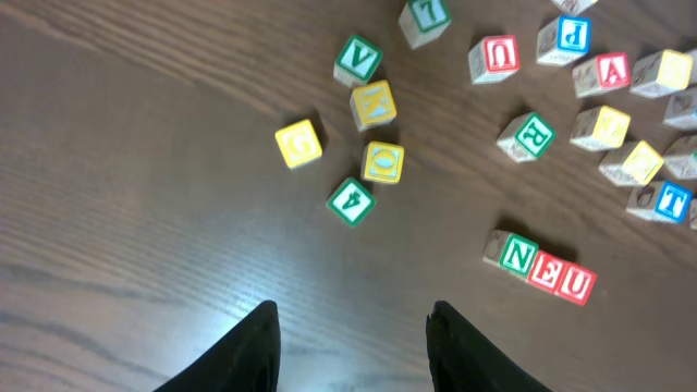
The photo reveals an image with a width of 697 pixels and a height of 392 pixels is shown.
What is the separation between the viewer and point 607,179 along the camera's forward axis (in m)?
0.342

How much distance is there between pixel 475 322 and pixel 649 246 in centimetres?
19.3

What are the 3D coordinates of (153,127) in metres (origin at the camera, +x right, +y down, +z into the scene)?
(-0.169, -0.058, 0.299)

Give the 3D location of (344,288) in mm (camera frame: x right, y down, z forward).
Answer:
(-6, 82, 318)

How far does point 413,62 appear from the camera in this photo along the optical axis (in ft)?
1.054

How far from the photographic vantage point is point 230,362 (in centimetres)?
6.2

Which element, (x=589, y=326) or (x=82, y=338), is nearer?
(x=82, y=338)

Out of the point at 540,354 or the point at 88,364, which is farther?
the point at 540,354

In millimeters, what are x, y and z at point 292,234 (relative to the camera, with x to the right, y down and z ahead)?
(-52, 34, 312)

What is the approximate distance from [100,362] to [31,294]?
0.080 meters

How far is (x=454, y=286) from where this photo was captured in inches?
12.91

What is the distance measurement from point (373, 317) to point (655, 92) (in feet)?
1.121

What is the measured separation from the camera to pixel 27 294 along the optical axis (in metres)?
0.291

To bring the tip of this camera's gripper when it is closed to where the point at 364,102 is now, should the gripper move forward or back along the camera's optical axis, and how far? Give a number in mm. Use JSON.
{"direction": "forward", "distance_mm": 192}

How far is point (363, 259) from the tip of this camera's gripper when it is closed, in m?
0.225

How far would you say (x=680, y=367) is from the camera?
0.352 metres

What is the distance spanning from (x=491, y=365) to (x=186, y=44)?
33.3cm

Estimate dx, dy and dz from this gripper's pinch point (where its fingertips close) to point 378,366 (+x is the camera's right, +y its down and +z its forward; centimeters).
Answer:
(2.6, 12.2, 22.7)

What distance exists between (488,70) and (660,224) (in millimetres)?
240

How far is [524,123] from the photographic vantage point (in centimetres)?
30.1

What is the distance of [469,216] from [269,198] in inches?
7.22

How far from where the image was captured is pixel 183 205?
0.994ft

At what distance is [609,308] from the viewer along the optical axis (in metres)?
0.344

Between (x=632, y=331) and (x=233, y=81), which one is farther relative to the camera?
(x=632, y=331)

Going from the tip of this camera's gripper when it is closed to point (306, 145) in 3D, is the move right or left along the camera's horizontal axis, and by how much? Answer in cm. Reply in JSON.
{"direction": "left", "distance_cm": 3.4}
